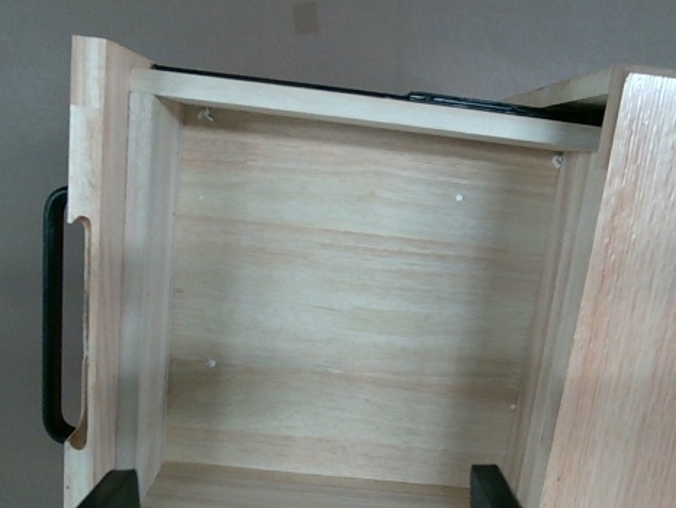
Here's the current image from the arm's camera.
The point at column 324, row 7 and the bare drawer at column 340, row 334: which is further from the camera? Reply in plain English. The point at column 324, row 7 is farther.
How far away does the point at column 663, row 334 sit from the point where this was shot? [mm] Reply in plain English. Roughly 286 mm from the viewpoint.
Please tell me the depth of the point at column 504, row 257 as seen from the camera. [mm] Reply in plain English. I'd estimate 396 mm.
Does the point at column 331, row 93 fall at a range of less than 500 mm from the camera? Yes.
Figure out the depth difference between the point at column 472, row 318 and the closer point at column 623, row 309
[mm] Reply in plain English. The point at column 472, row 318 sits 121 mm further back.
please estimate depth for the point at column 287, row 227
[mm] Reply in plain English. It's roughly 389 mm from the lens.
